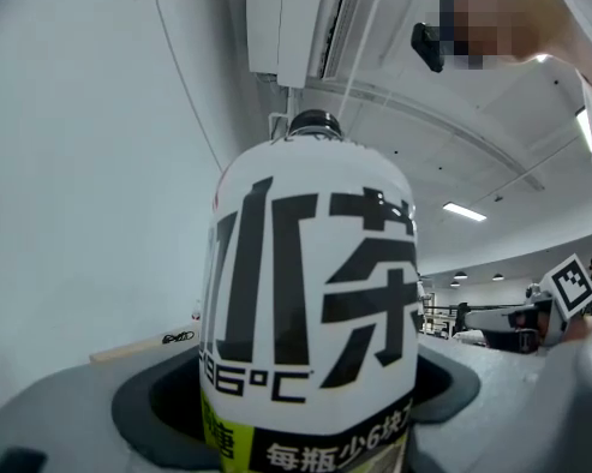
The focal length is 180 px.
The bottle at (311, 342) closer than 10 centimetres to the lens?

yes

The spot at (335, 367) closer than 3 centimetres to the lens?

no

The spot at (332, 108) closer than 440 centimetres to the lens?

yes

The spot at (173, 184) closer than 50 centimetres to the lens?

no

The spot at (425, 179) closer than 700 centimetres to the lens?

yes

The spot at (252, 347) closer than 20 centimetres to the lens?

yes

